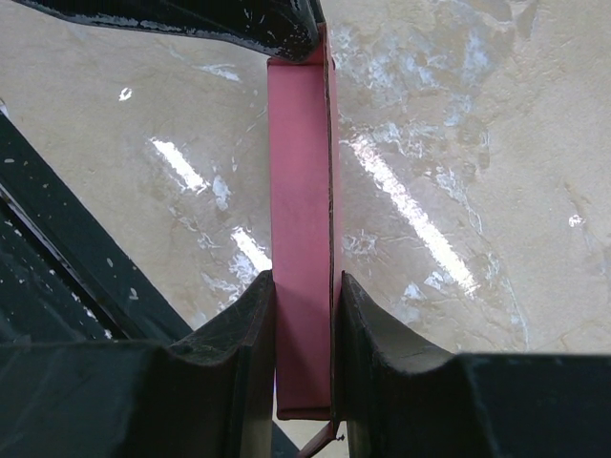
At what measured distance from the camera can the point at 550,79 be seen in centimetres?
21.9

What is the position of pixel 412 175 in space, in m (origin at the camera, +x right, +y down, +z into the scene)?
(0.060, -0.036, 0.226)

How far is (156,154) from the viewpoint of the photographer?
0.748 feet

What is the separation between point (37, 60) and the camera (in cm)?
22.3

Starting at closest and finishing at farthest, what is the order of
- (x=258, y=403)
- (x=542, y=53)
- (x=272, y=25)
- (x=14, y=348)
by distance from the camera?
(x=14, y=348) → (x=258, y=403) → (x=272, y=25) → (x=542, y=53)

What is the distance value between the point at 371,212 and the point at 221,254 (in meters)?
0.10

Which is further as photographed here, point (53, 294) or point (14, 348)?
point (53, 294)

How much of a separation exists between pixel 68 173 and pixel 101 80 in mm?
60

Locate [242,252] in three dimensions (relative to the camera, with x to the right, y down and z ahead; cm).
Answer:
(-4.4, 1.1, 23.3)

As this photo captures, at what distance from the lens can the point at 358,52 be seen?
22.0 cm

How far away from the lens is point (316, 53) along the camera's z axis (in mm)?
128

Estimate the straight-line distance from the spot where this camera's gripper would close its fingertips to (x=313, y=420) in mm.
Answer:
51

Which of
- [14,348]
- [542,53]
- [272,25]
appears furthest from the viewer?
[542,53]

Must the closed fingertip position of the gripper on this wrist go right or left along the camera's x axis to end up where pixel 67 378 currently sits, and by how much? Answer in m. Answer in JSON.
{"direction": "left", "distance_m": 0.020}

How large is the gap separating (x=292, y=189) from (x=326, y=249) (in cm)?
2.4

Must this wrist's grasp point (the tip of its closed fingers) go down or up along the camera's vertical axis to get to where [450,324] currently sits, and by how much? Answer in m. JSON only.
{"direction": "down", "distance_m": 0.039}

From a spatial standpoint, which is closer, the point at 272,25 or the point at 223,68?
the point at 272,25

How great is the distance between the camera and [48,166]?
0.23 m

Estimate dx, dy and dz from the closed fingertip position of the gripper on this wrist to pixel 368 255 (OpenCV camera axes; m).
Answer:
(0.035, -0.005, 0.083)

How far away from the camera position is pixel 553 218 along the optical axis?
0.23m

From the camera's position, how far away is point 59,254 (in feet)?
0.77

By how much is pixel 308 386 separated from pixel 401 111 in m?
0.17

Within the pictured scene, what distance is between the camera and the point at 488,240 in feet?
0.75

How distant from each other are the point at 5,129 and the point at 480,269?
1.001 feet

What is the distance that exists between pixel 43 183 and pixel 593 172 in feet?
1.10

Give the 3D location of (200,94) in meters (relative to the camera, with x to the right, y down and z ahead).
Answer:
(-0.067, -0.084, 0.224)

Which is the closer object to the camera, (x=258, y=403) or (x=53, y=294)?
(x=258, y=403)
